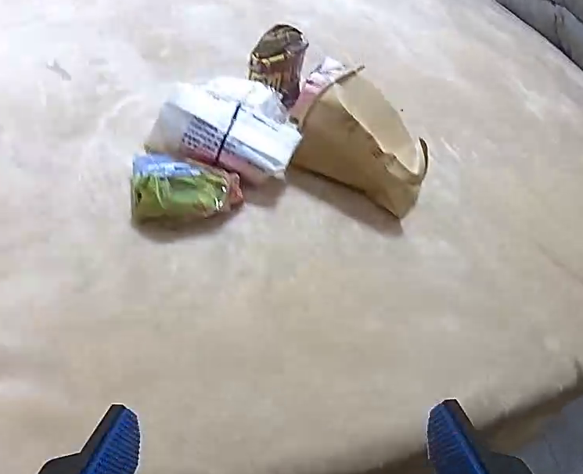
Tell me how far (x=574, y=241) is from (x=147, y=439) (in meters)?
0.395

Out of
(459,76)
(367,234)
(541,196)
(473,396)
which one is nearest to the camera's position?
(473,396)

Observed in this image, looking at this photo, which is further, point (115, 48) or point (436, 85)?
point (436, 85)

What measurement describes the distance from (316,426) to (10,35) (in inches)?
14.44

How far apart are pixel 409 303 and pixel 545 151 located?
0.377 m

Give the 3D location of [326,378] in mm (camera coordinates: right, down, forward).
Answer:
(16, 61, 205)

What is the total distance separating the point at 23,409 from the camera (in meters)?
0.148

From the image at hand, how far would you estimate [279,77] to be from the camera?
1.070 feet

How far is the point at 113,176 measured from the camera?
0.249 metres

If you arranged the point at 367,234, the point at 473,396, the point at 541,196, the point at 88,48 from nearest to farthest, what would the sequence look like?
the point at 473,396 < the point at 367,234 < the point at 88,48 < the point at 541,196

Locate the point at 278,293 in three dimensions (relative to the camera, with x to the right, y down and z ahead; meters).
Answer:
(-0.006, 0.027, 0.230)

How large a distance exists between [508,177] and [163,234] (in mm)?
331

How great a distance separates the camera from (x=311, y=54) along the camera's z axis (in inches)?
17.58

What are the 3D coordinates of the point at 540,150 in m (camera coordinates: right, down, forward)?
(0.290, -0.107, 0.509)

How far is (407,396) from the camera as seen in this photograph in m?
0.213

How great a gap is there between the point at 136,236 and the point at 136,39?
0.729 ft

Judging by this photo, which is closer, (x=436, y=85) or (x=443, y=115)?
(x=443, y=115)

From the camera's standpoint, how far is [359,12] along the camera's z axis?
1.951 ft

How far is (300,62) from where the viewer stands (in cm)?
34.3

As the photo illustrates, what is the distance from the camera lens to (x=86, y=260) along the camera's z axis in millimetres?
205

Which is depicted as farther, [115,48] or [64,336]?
[115,48]

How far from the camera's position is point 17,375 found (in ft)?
0.512

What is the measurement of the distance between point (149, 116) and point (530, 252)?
293 mm
